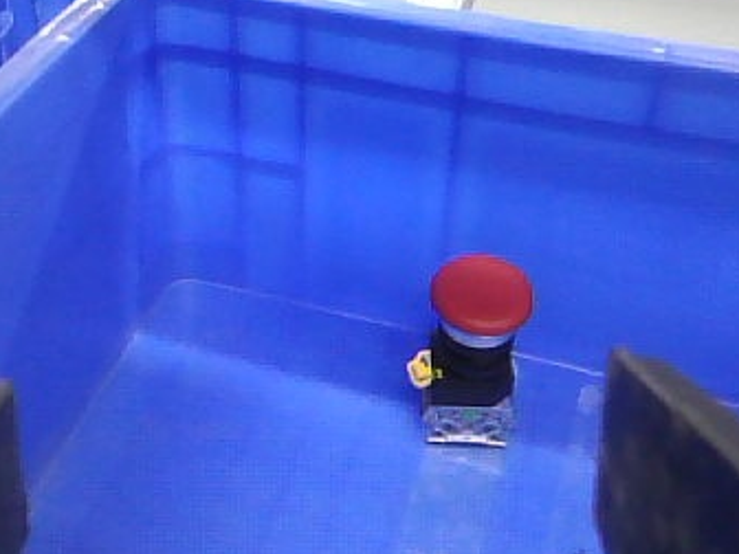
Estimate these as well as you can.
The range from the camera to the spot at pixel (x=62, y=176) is 0.38 m.
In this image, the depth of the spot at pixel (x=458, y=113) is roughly 0.40 m.
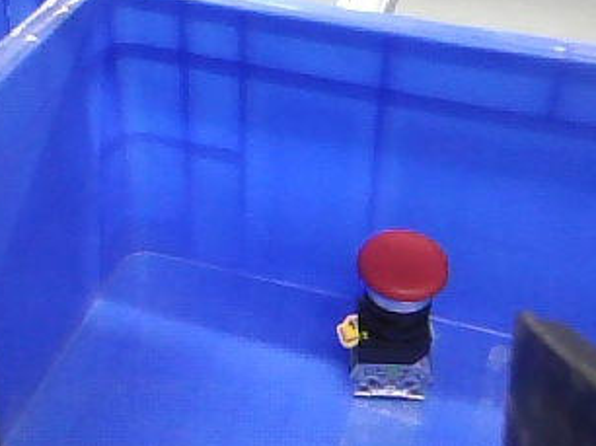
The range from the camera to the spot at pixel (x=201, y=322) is 0.47 m.
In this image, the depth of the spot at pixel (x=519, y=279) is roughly 0.44 m.
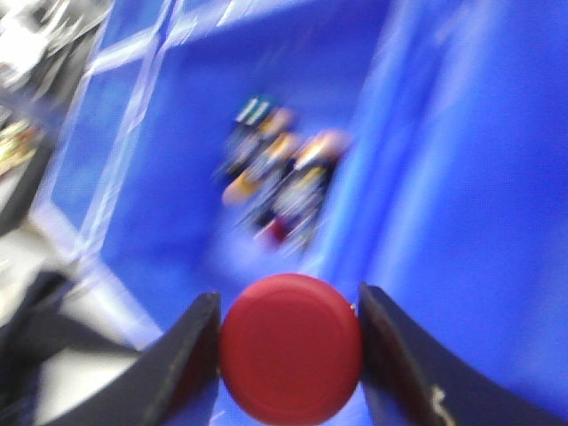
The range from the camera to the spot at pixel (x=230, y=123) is 0.65 m.
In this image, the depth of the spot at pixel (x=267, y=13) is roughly 0.39 m.
